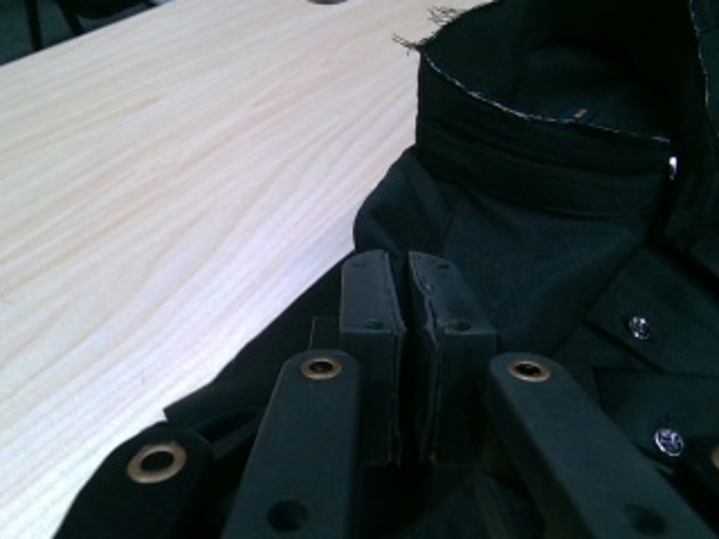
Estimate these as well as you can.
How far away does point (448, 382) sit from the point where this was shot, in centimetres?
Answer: It's roughly 8.1 centimetres from the lens.
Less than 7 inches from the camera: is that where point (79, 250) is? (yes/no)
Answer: no
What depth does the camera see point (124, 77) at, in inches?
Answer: The camera is 13.7 inches from point (124, 77).
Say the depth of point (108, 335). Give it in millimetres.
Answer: It's roughly 219 millimetres from the lens.
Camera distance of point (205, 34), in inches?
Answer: Its depth is about 15.4 inches.
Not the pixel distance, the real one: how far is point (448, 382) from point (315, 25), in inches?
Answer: I get 15.7 inches.
